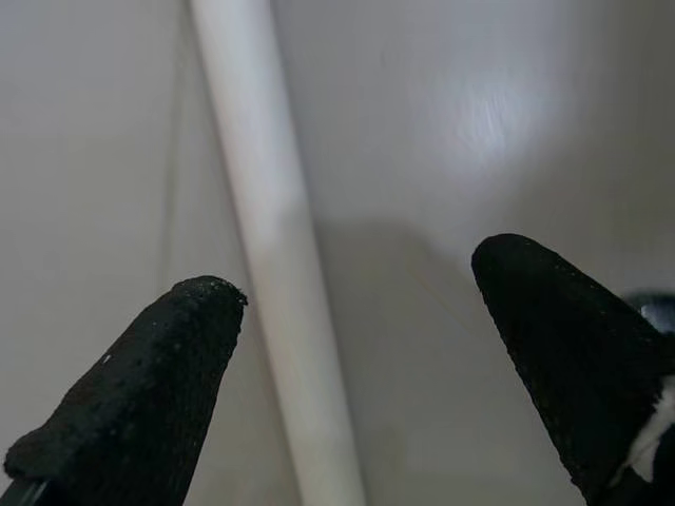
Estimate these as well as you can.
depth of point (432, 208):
21.1 centimeters
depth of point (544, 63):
19.3 centimeters
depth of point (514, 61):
19.5 centimeters
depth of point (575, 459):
7.1 centimeters
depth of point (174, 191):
22.4 centimeters
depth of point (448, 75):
20.0 centimeters
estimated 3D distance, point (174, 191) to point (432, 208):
13.3 centimeters
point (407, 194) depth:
21.2 centimeters
